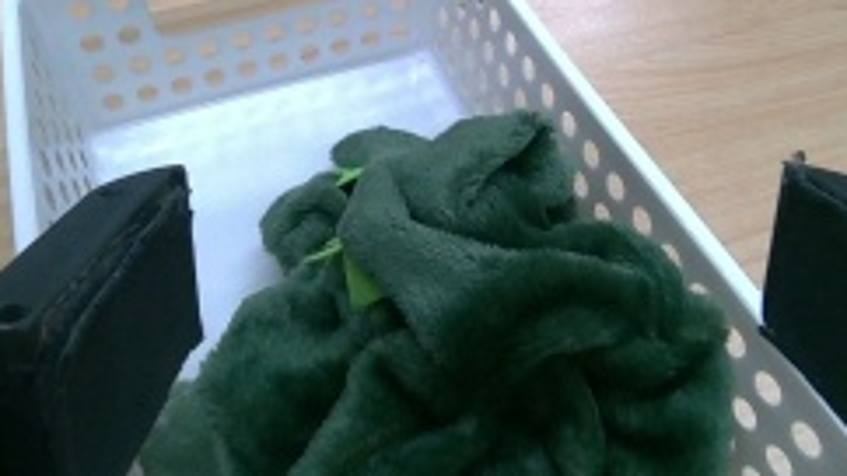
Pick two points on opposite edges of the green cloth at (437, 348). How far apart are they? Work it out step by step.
Actual size ≈ 13.3 cm
Opposite edges: (215, 348), (722, 348)
Apparent size = 722 − 215 = 507 px
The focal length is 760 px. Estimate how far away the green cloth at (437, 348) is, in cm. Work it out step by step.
Depth = focal length × actual size ÷ apparent size = 760 × 13.3 ÷ 507 = 19.9 cm
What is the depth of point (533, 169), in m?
0.208
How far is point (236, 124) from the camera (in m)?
0.323
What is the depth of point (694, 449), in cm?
18.9
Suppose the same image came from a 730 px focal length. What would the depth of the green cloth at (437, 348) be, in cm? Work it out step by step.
Depth = focal length × actual size ÷ apparent size = 730 × 13.3 ÷ 507 = 19.1 cm
